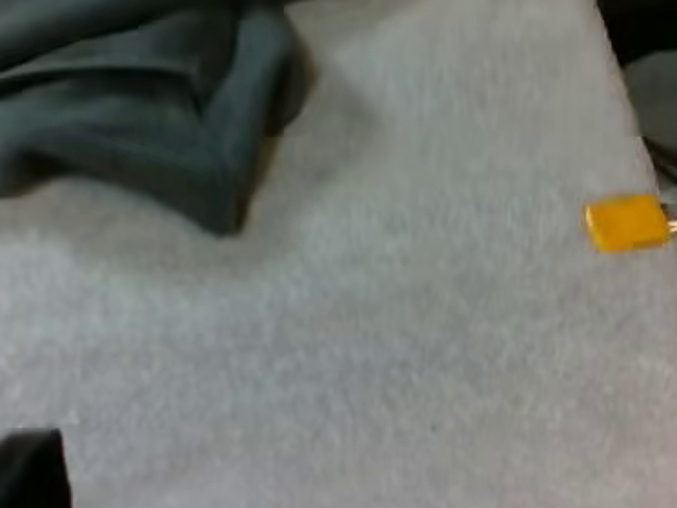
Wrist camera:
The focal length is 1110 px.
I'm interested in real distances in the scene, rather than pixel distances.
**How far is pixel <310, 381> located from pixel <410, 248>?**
3.2 inches

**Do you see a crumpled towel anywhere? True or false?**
true

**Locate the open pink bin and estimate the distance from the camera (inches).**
no open pink bin in view

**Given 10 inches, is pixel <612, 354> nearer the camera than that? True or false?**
false

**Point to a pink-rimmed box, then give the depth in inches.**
not found

